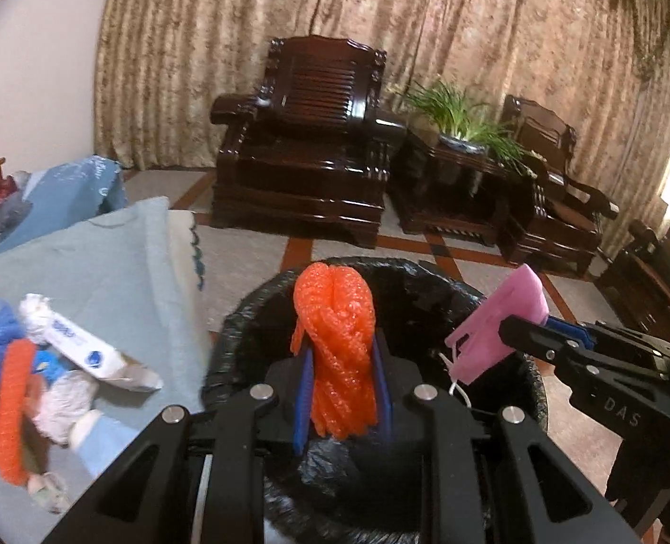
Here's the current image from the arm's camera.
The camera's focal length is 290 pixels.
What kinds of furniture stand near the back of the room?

Dark wooden armchairs and a small table

How much distance separates the camera from the cloth-covered tabletop near column 118, row 260?

About 0.33 meters

Work out how far the cloth-covered tabletop near column 118, row 260 is from point column 441, row 412.

About 0.42 meters

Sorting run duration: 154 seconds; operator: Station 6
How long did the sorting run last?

The sorting run lasted 154 seconds.

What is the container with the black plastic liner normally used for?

It is used for collecting rubbish.

For this image, determine the depth of point column 288, row 63.

About 1.40 meters

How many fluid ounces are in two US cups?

16 fluid ounces

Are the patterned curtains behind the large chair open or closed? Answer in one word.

Closed

